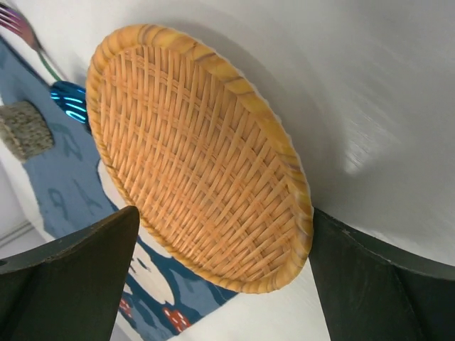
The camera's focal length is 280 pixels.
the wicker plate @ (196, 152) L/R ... left
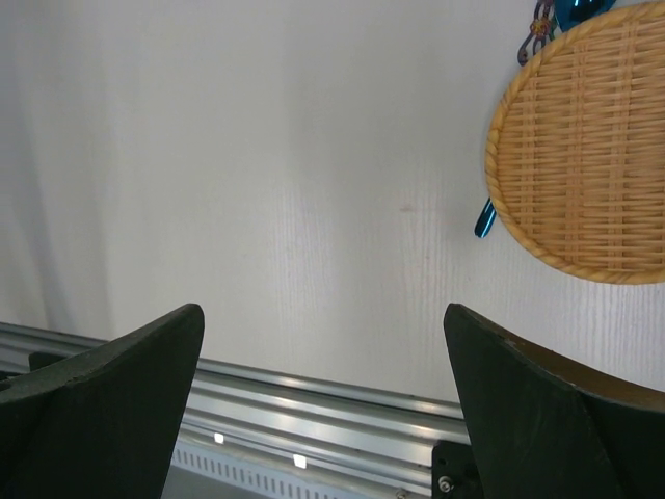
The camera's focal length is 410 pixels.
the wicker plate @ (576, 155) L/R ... right
